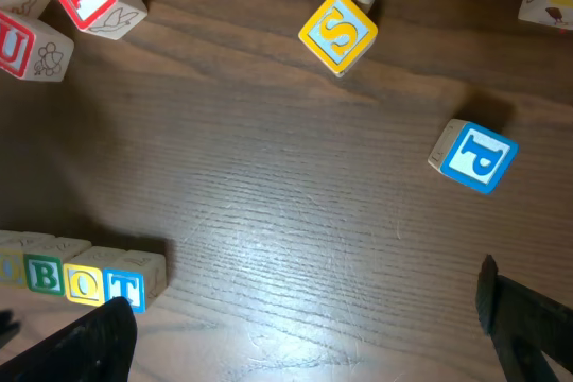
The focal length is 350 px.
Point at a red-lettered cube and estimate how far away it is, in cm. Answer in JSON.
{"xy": [25, 47], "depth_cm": 19.6}
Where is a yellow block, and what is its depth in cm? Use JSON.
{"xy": [82, 275], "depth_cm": 23.3}
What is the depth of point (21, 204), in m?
0.261
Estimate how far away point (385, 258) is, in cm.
22.9
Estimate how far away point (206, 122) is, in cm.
22.3
